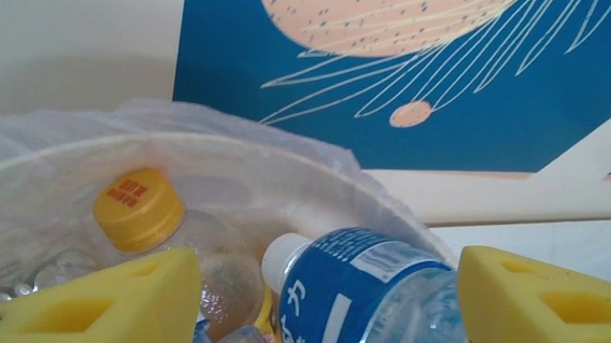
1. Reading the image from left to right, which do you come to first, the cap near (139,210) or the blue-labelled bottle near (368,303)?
the cap
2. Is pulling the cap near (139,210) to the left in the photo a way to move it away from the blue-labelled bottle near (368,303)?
yes
